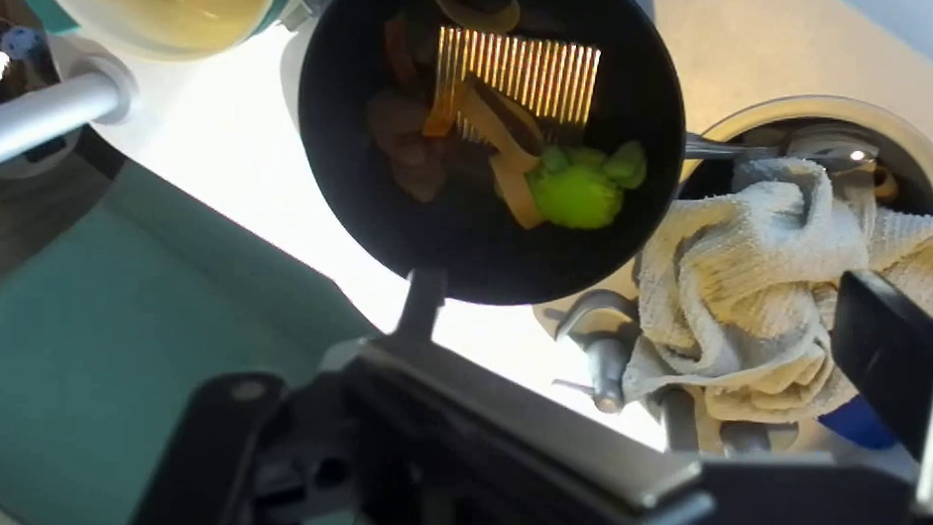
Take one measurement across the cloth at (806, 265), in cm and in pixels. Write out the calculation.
True size ≈ 13.8 cm
Endpoints: (773, 422), (826, 175)
Apparent size = √((826 - 773)² + (422 - 175)²) = 253 px
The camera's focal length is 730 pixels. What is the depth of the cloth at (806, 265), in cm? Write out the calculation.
Distance = focal length × true size / apparent size = 730 × 13.8 / 253 = 39.8 cm
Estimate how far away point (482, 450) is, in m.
0.087
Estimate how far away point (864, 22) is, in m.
0.362
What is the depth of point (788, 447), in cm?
42.2
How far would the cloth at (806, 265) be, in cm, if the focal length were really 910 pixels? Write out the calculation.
Distance = focal length × true size / apparent size = 910 × 13.8 / 253 = 49.6 cm
